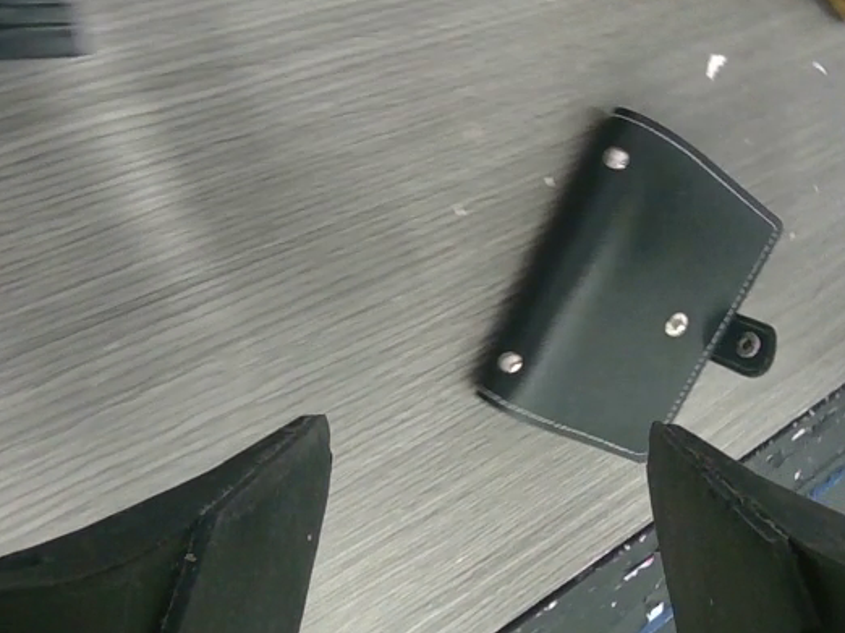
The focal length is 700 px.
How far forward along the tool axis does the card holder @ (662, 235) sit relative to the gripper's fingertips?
About 10.1 cm, forward only.
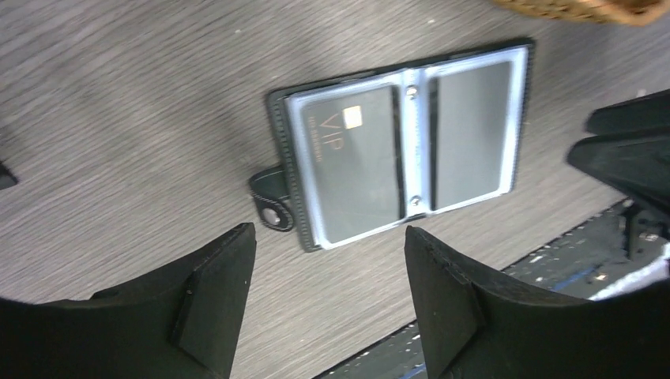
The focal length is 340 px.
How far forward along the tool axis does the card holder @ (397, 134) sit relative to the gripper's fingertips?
About 6.6 cm, forward only.
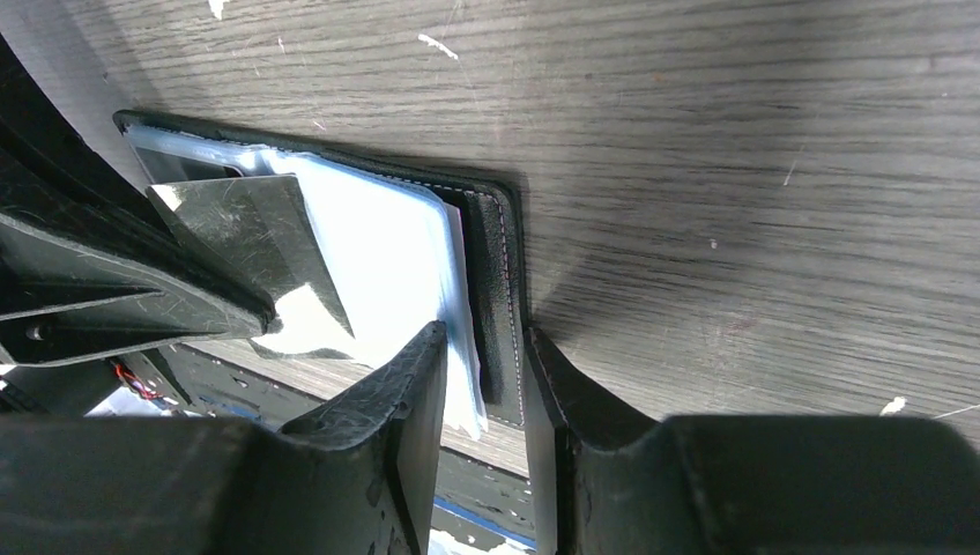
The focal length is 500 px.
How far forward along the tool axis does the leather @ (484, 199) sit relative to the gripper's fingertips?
About 1.0 cm, forward only.
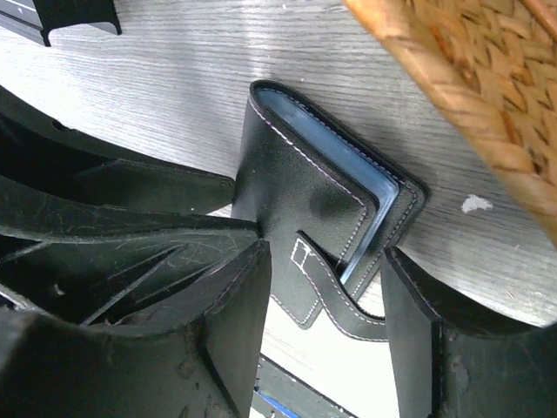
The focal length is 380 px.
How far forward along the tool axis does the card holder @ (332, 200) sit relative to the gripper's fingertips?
About 1.4 cm, forward only.
